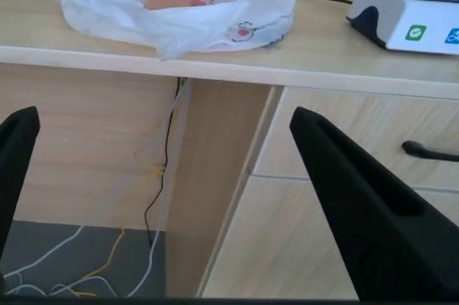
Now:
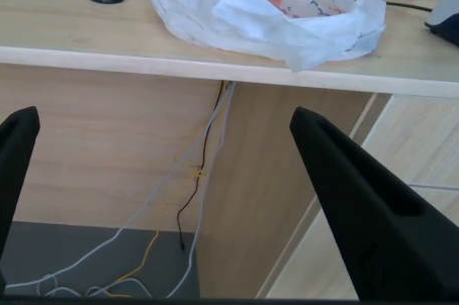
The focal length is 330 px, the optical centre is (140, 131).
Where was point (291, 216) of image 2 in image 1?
[219, 212]
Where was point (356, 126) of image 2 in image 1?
[261, 120]
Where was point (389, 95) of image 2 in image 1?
[282, 87]
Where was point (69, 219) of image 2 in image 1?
[38, 216]
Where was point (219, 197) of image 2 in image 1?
[178, 195]
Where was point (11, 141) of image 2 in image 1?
on the gripper
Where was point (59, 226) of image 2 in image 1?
[27, 223]
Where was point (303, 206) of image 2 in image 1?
[226, 202]
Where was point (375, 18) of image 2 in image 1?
[277, 9]
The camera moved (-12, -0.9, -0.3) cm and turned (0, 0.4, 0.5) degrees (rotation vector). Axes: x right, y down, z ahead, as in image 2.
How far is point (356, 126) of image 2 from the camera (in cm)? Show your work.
Match in image 1: (261, 120)
Lens distortion: small
Corrected for the turn = (261, 120) rotated by (0, -0.4, -0.5) degrees = (258, 119)
Parallax in x = 258 - 356 = -98 px
Pixels from centre = 258 - 140 = 118 px
Depth = (focal length * move right - pixels from centre * move ahead) / parallax = (330 * (-12) - 118 * (-0.3)) / (-98) = (-3960 - (-35.4)) / (-98) = -3924.6 / (-98) = 40.0 cm
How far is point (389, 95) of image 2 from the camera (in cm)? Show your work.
Match in image 1: (282, 87)
Lens distortion: too large to triangulate
Depth by eye: about 34.7 cm
